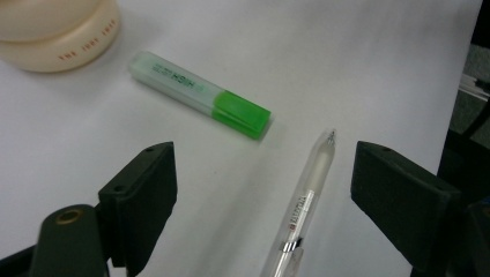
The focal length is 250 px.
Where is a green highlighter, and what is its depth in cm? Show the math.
Position in the image: (164, 76)
Opposite edges: (133, 60), (265, 126)
Size in the image = √((265 - 133)² + (126 - 60)²) = 148 px
Actual size ≈ 11.9 cm
Distance from the camera = focal length · actual size / size in the image = 250 · 11.9 / 148 = 20.1 cm
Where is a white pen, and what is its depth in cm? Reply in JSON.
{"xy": [287, 254], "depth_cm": 16.2}
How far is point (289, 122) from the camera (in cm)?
20.1
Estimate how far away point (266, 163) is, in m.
0.186
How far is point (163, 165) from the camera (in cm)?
8.4
